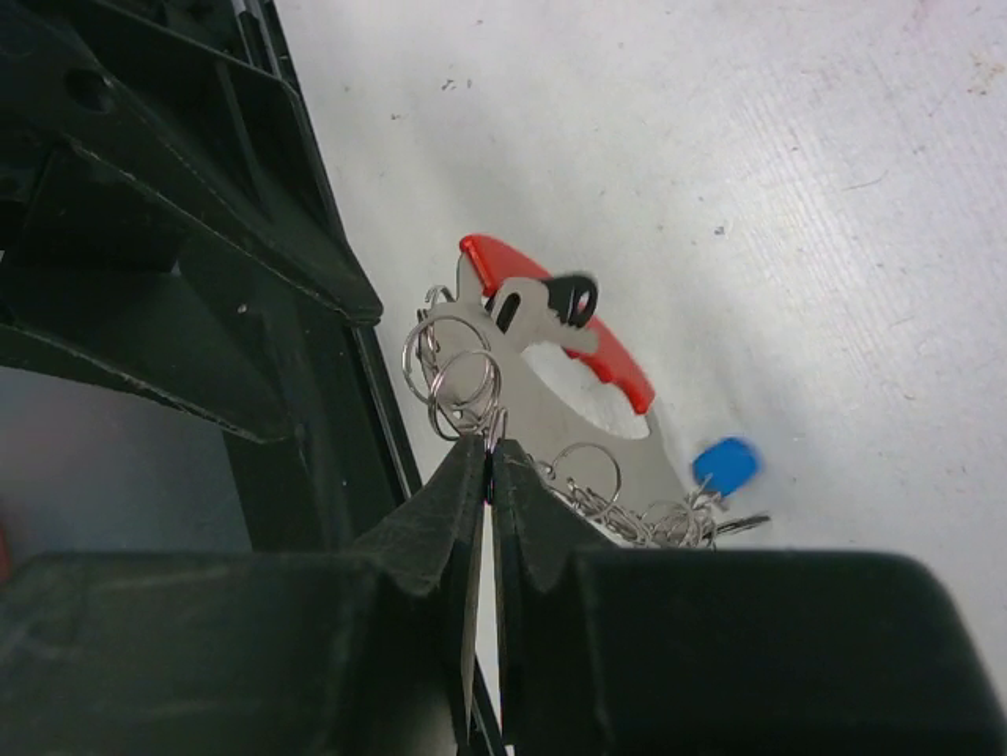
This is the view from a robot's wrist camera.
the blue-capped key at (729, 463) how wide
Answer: 3.0 centimeters
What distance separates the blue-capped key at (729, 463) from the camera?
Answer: 30.7 centimeters
